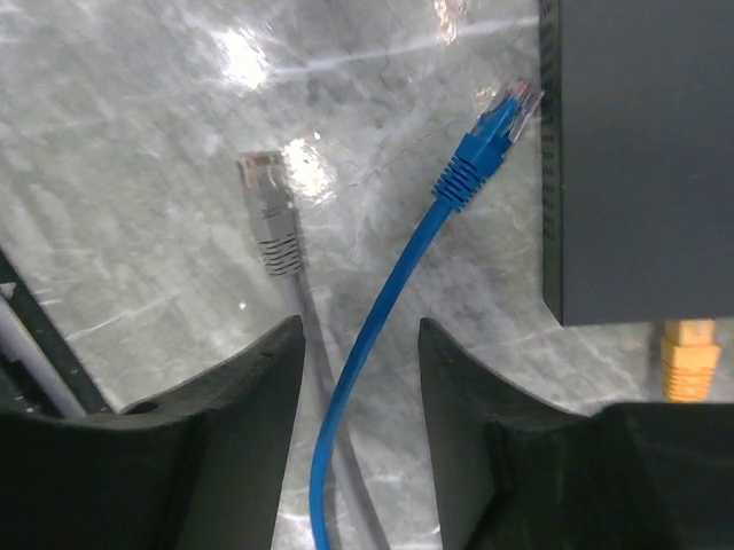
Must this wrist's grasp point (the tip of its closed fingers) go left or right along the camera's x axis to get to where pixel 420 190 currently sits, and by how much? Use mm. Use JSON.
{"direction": "right", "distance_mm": 21}

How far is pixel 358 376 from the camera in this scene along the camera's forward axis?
0.177 m

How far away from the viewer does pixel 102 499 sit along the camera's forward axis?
49mm

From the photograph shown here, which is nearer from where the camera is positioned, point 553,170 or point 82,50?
point 553,170

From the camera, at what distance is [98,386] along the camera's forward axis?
19.7cm

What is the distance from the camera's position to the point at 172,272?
0.176m

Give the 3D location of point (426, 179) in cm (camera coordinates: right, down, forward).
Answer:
(1.7, -3.2, 15.3)

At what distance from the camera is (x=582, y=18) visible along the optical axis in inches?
4.45

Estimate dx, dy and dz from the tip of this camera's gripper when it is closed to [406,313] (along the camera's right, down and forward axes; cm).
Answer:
(1.7, -0.3, 1.8)

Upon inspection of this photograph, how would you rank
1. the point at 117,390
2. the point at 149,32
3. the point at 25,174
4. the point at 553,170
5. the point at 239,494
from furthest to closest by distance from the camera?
1. the point at 117,390
2. the point at 25,174
3. the point at 149,32
4. the point at 553,170
5. the point at 239,494

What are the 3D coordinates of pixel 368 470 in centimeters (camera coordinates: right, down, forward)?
(-0.3, 8.3, 18.9)

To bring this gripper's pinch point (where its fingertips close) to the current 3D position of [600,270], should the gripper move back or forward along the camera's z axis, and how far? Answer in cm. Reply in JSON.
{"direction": "back", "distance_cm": 2.0}

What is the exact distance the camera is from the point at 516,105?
0.440 ft

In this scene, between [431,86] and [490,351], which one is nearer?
[431,86]

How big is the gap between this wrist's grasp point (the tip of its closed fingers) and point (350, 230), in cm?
3.6

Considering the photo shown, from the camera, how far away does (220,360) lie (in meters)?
0.184

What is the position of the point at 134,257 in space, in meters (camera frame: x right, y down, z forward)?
(-0.095, -0.006, 0.176)

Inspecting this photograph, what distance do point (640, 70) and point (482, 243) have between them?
6.7 centimetres

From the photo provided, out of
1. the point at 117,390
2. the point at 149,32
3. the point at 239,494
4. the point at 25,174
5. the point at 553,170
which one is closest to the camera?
the point at 239,494

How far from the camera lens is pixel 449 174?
5.55 inches

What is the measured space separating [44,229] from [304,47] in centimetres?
12.7

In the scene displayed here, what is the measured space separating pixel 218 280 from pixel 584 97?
0.138 m

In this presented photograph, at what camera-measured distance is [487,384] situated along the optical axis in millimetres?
90

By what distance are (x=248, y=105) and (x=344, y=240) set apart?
57 mm

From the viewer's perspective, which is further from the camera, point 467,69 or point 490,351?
point 490,351

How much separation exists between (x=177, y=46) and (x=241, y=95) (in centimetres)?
2.7

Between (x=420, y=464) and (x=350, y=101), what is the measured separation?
5.61 inches
